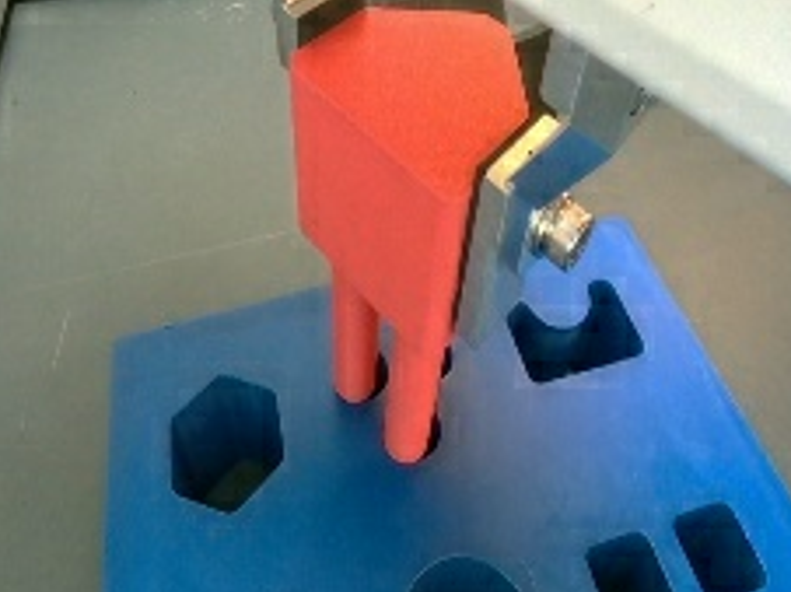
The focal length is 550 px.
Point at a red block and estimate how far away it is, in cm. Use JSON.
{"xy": [397, 113], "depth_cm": 13.0}
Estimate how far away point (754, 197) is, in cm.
33.6
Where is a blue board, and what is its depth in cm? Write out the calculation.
Position in the image: (642, 586)
Opposite edges: (110, 500), (789, 500)
Span in pixels = 789 − 110 = 679 px
Actual span ≈ 23.4 cm
Distance from the camera = focal length × actual span ÷ span in pixels = 550 × 23.4 ÷ 679 = 19.0 cm
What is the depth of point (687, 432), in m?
0.200
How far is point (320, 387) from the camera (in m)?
0.209
